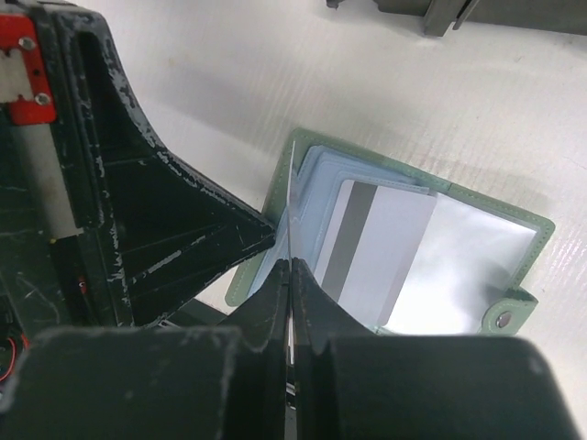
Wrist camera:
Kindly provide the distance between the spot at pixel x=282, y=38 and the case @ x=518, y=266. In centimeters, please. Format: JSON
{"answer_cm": 18.8}
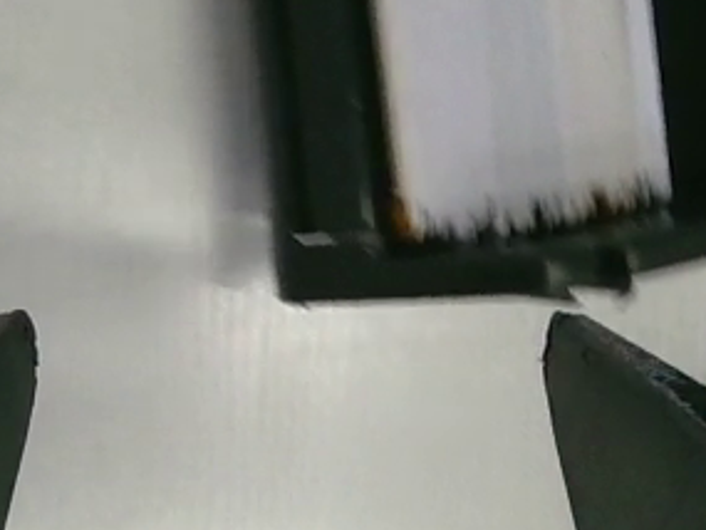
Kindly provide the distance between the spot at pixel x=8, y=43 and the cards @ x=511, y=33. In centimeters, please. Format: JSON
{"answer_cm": 11.9}
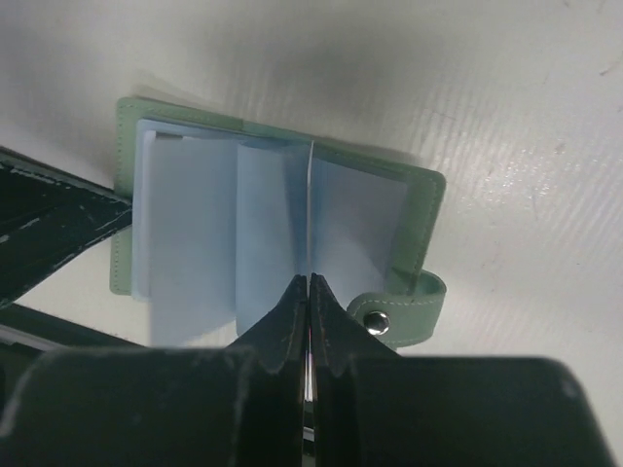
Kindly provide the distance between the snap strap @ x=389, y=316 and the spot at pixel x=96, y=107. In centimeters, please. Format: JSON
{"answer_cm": 17.6}
